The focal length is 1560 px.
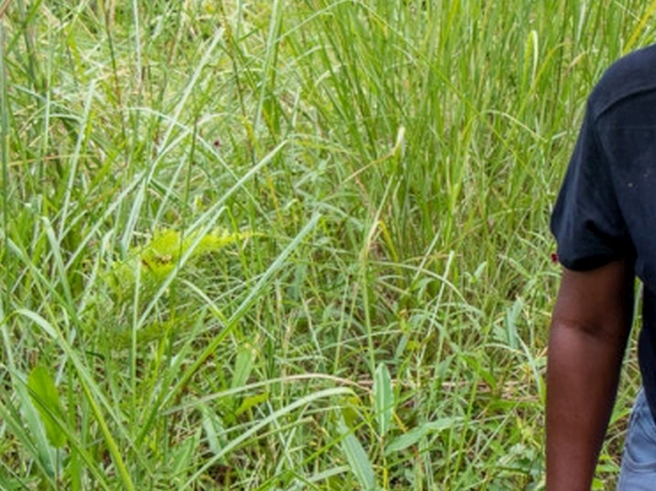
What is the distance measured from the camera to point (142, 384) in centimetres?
316

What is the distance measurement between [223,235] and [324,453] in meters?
0.71

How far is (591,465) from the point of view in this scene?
2468mm

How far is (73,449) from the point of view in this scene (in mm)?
2809

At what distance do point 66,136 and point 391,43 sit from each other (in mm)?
910

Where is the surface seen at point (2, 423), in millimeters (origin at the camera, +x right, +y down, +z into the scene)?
(-639, 350, 3120)

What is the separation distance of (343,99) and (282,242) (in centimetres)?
49

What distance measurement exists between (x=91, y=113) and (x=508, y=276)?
48.4 inches

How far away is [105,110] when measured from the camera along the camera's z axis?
12.8ft

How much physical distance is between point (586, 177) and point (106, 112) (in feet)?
5.98

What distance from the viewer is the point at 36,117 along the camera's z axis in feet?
11.8

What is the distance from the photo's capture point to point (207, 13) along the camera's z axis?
14.9ft

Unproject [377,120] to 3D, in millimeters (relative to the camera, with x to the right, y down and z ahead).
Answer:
(132, -330, 4137)

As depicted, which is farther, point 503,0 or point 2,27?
point 503,0

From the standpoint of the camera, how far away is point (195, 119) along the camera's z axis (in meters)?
3.74

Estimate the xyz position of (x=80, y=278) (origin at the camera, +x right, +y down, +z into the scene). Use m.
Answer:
(-0.56, 0.07, 3.56)

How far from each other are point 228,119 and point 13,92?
0.56 m

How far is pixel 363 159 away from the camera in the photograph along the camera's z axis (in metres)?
4.14

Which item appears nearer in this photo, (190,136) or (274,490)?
(274,490)

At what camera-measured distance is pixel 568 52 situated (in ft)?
14.1
